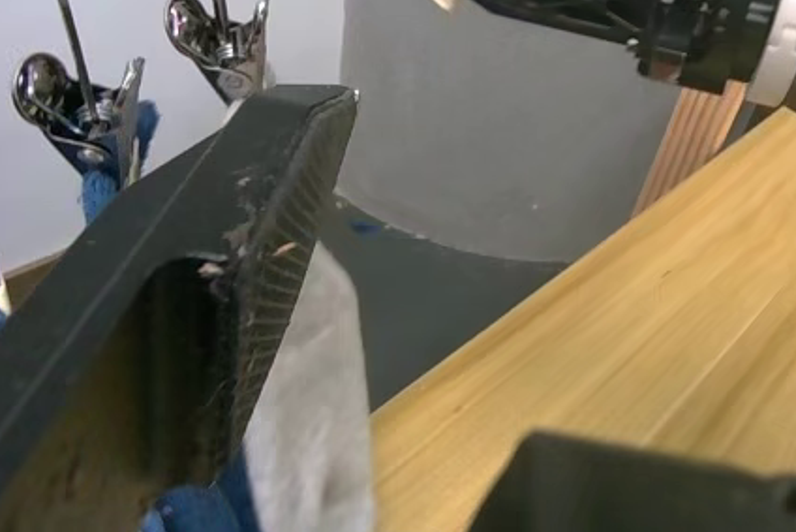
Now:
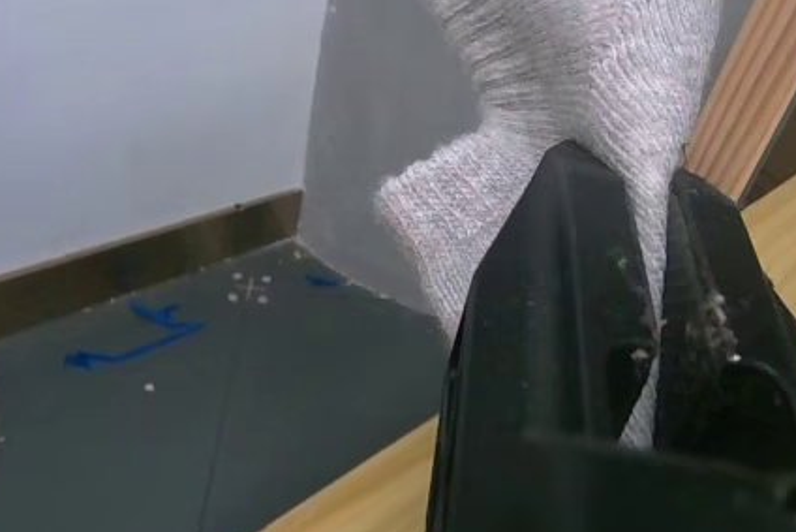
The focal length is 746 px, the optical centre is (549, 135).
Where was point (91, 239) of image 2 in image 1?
hidden
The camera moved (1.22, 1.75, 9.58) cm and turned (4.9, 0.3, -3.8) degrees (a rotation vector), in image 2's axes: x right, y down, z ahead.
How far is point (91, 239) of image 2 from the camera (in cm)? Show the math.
Same point in image 1: hidden, so can't triangulate
Depth by eye ~ 87.5 cm
